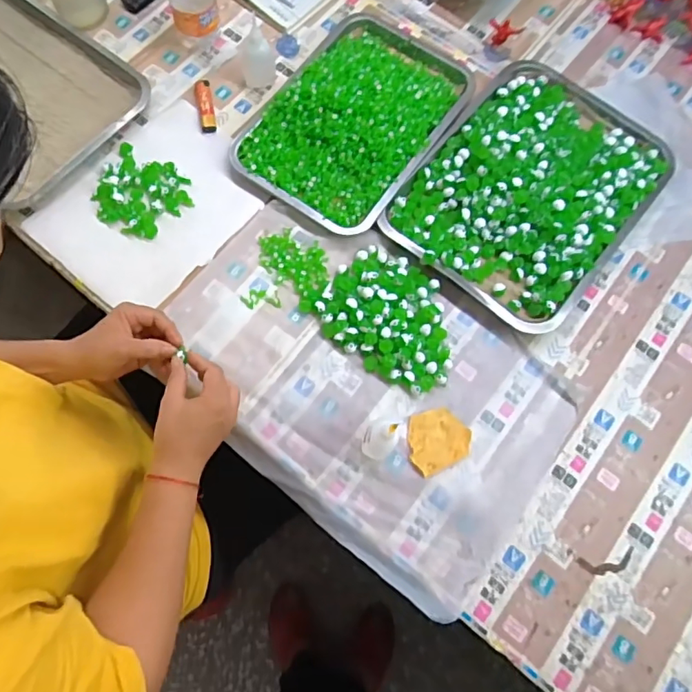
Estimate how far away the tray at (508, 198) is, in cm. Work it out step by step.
Edges: (601, 100), (457, 286)
Physical size: about 28.9 cm
Apparent size = sqrt((601 - 457)^2 + (286 - 100)^2) = 235 px
Focal length: about 530 px
Distance = focal length * physical size / apparent size = 530 * 28.9 / 235 = 65.2 cm
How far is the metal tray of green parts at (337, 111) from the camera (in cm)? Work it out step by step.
Edges: (414, 40), (287, 204)
Physical size: about 26.7 cm
Apparent size = sqrt((414 - 287)^2 + (204 - 40)^2) = 207 px
Distance = focal length * physical size / apparent size = 530 * 26.7 / 207 = 68.4 cm
